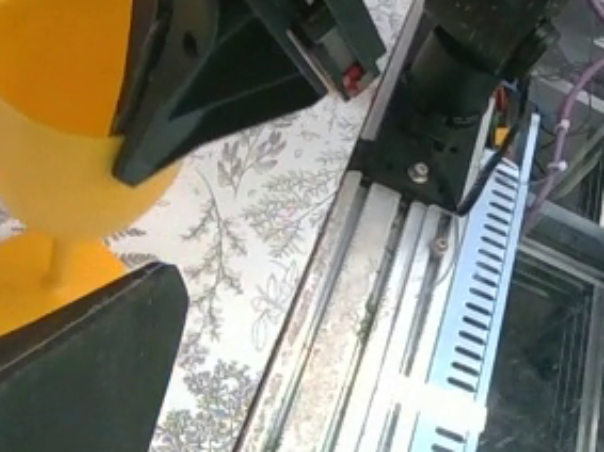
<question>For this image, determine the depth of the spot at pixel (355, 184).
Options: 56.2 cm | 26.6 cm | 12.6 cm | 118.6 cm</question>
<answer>56.2 cm</answer>
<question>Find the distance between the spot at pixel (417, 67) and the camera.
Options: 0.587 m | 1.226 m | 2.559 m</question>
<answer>0.587 m</answer>
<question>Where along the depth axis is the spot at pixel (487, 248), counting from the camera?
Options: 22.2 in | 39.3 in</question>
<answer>22.2 in</answer>
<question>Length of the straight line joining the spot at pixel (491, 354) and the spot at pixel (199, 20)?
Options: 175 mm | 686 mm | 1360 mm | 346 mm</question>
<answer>346 mm</answer>
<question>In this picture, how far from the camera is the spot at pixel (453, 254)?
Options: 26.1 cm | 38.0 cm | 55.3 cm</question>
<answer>55.3 cm</answer>
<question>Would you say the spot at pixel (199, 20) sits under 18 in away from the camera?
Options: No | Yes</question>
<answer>Yes</answer>
